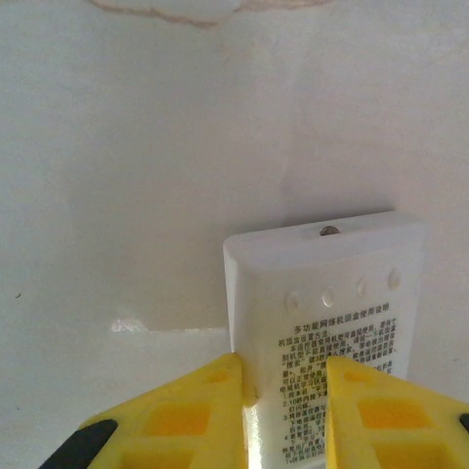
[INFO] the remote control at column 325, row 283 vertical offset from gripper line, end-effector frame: 2.8 cm up
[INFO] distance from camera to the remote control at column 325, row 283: 7.9 cm
